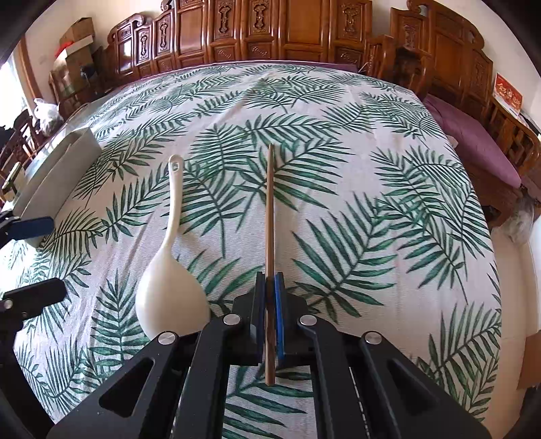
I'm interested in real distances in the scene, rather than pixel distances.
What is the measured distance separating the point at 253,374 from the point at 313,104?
32.2 centimetres

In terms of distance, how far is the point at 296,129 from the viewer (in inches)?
8.85

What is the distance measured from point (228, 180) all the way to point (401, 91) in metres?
0.483

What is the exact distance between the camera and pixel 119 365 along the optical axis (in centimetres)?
9.5

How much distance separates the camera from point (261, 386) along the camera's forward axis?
0.313 feet

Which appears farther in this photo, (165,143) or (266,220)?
(165,143)

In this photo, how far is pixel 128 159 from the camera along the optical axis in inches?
8.72

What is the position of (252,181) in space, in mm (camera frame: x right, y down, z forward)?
(-15, -41, 180)

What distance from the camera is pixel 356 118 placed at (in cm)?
24.2

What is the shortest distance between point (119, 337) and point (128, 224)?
0.102m

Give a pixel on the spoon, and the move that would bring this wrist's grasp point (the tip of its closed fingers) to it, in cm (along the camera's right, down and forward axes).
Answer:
(168,280), offset (-6.0, -0.6, -2.0)

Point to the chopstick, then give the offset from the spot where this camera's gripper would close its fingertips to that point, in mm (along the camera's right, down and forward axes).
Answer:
[269,209], offset (-1, -50, 25)

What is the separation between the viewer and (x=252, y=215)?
0.160 meters

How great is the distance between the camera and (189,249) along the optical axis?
147 millimetres

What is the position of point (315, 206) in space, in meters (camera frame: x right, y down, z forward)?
(0.037, -0.017, 0.162)

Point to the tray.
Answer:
[57, 168]

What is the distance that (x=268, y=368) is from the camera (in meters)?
0.093

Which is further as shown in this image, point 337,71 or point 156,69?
point 156,69

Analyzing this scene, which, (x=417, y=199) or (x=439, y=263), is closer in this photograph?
(x=439, y=263)

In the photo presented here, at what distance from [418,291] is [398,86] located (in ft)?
1.721
